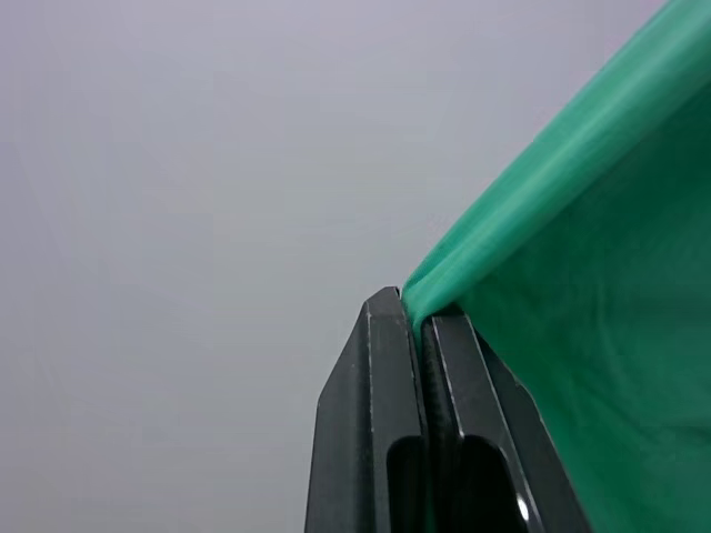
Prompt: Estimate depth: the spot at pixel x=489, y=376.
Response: 6.8 centimetres.

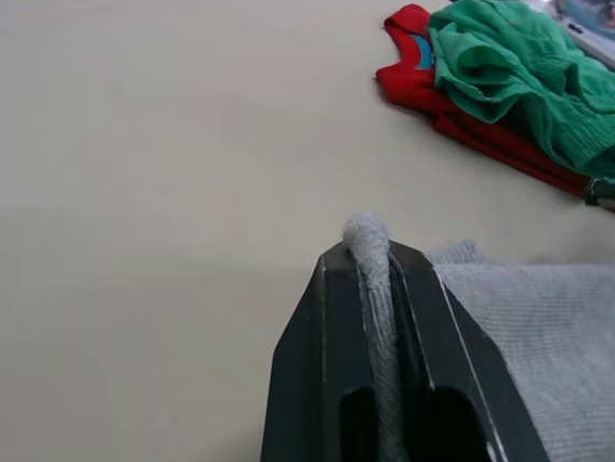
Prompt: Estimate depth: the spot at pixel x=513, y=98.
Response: 28.2 centimetres.

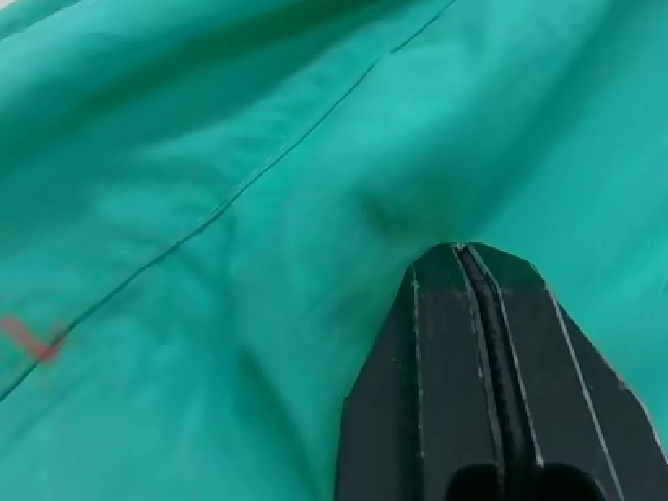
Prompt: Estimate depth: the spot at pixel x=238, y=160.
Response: 10.3 centimetres.

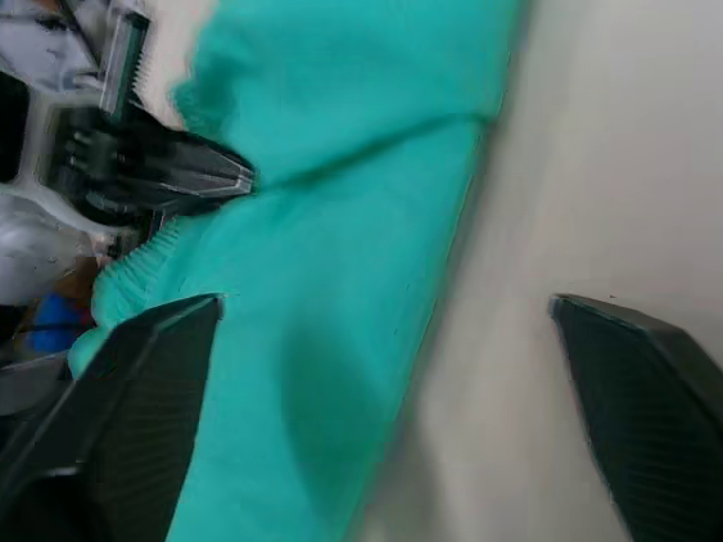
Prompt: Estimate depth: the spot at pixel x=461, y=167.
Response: 11.8 centimetres.

